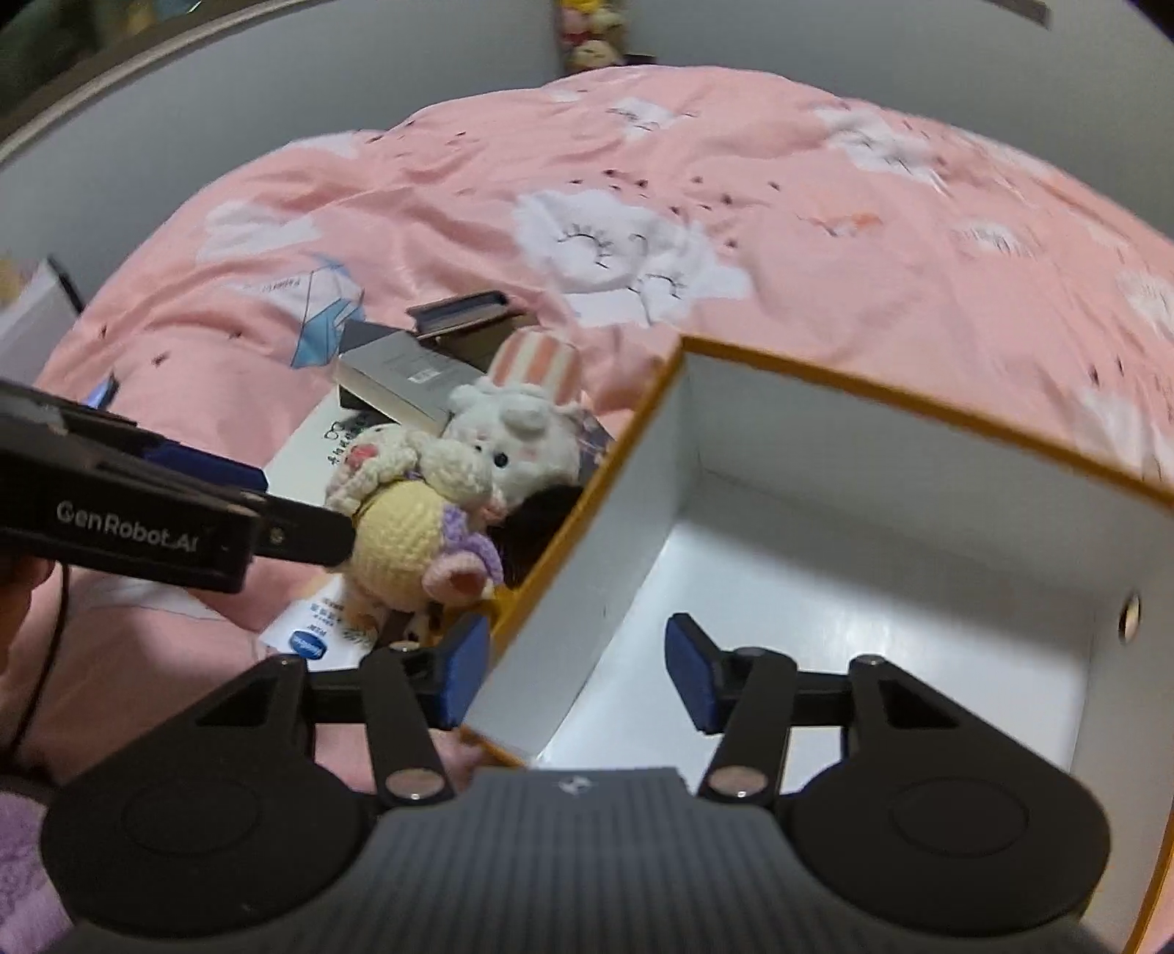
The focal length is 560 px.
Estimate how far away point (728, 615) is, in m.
0.292
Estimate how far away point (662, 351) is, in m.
0.351
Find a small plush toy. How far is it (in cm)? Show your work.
Position in the image: (409, 488)
Opposite edges: (402, 427), (421, 610)
Span in the image = sqrt((421 - 402)**2 + (610 - 427)**2) = 184 px
Real span ~ 7.9 cm
Distance = focal length * real span / span in the image = 560 * 7.9 / 184 = 24.0 cm
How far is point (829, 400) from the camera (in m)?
0.244
